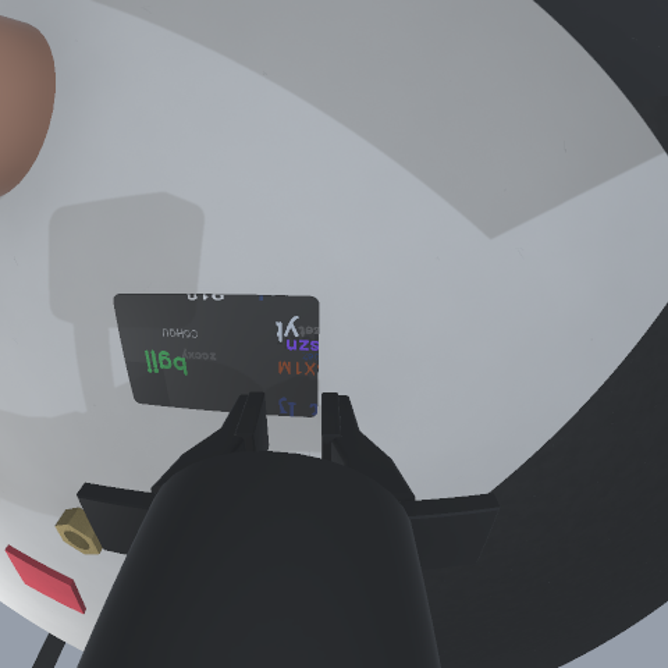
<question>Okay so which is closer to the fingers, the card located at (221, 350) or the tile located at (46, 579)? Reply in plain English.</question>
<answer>It's the card that's closer.</answer>
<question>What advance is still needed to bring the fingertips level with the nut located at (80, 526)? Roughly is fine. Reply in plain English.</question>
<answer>Looks like 1 inch.</answer>
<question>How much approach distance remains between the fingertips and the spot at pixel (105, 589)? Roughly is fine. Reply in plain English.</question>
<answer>Roughly 2 inches.</answer>
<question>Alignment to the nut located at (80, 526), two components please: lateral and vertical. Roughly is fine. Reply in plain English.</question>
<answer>The offset is 6 inches to the left and 5 inches down.</answer>
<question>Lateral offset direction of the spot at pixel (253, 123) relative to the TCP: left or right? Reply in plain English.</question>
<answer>From what I can see, left.</answer>
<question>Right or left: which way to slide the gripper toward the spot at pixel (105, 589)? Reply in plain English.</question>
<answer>Going by the photo, left.</answer>
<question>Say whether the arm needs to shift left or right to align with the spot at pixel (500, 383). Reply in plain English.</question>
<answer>The spot at pixel (500, 383)? right.</answer>
